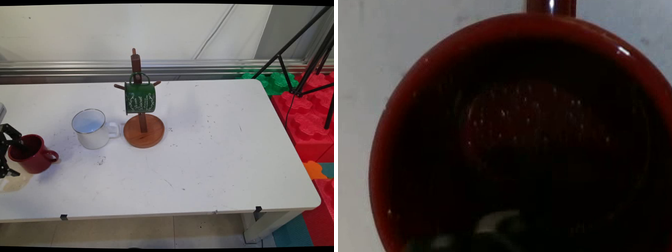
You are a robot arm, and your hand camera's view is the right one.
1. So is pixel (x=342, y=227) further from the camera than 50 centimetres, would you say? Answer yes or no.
no
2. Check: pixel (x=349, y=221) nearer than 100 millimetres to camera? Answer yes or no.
no
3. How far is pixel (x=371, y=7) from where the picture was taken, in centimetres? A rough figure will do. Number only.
27
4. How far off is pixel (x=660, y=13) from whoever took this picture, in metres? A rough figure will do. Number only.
0.25
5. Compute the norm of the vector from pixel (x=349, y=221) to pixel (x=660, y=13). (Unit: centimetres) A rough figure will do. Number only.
17
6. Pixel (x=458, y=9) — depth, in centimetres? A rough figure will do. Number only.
27
